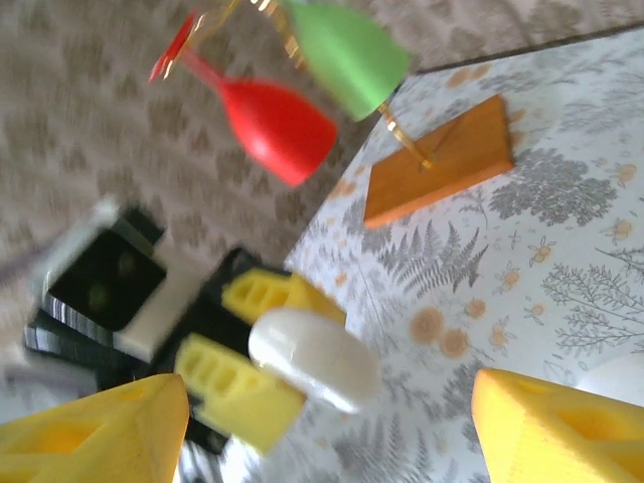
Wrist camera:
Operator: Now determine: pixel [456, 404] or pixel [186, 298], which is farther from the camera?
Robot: pixel [456, 404]
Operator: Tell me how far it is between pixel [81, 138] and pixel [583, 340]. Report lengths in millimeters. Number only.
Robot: 694
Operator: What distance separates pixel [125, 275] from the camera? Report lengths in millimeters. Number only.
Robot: 173
